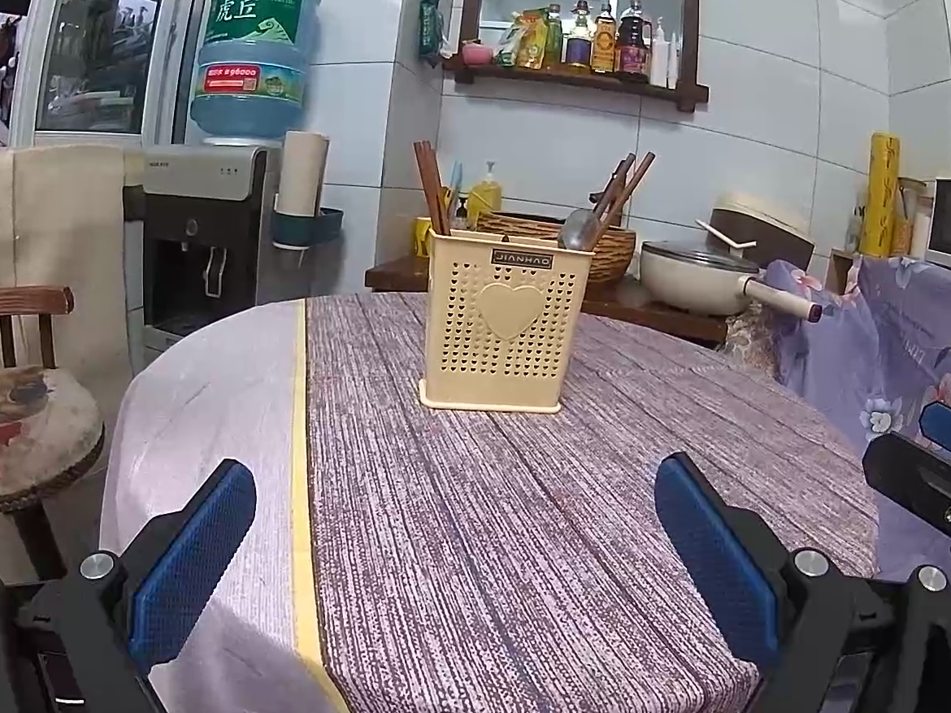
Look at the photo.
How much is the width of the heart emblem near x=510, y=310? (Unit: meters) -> 0.049 m
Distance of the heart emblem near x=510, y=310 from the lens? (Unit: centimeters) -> 42.7 cm
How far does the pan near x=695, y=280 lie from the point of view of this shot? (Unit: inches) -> 36.6 in
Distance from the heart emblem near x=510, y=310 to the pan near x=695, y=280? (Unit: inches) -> 26.4 in
